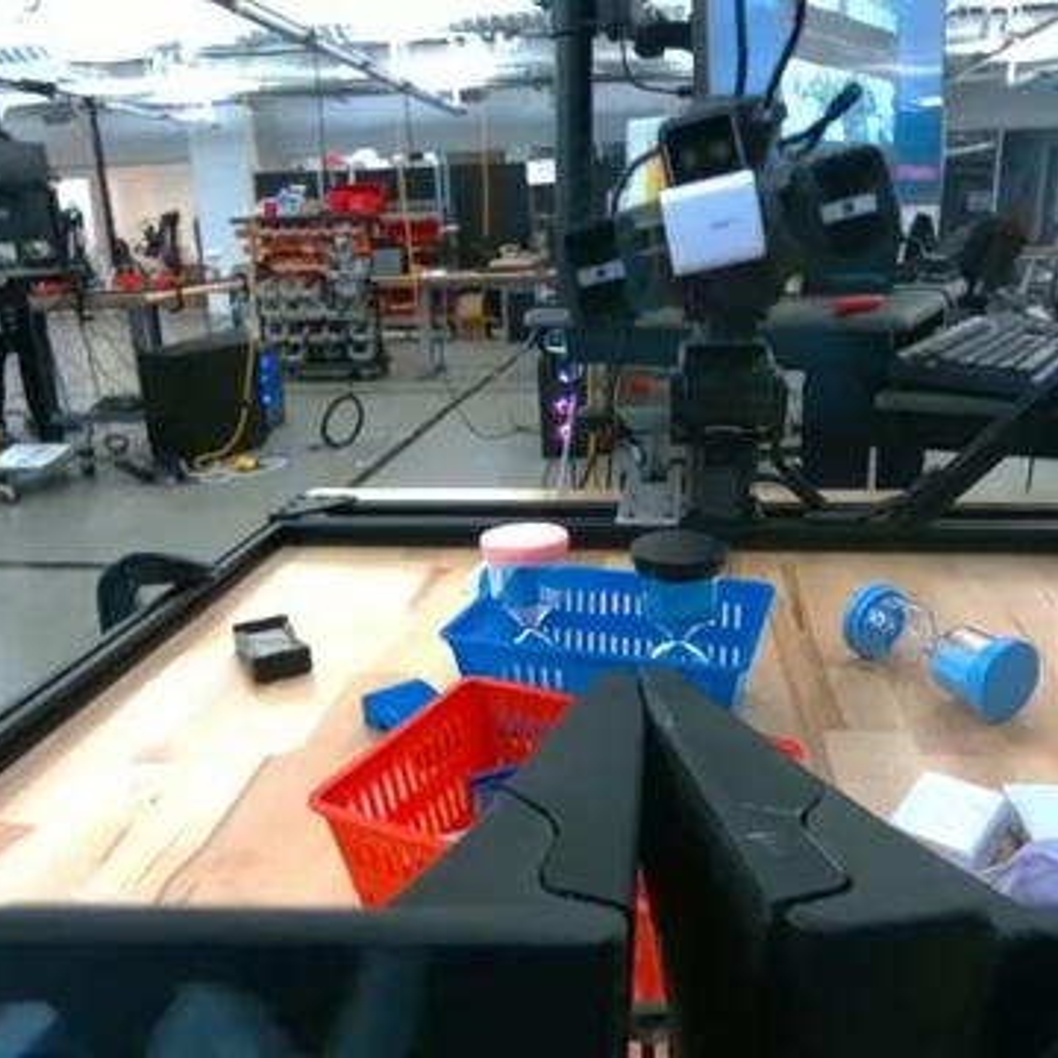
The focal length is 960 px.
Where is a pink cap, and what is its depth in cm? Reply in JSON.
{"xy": [530, 542], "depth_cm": 46.7}
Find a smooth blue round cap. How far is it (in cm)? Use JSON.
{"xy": [871, 633], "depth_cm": 54.5}
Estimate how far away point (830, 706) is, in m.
0.51
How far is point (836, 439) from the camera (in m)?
1.04
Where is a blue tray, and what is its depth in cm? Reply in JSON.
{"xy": [603, 633], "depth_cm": 48.0}
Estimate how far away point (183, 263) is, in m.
5.00
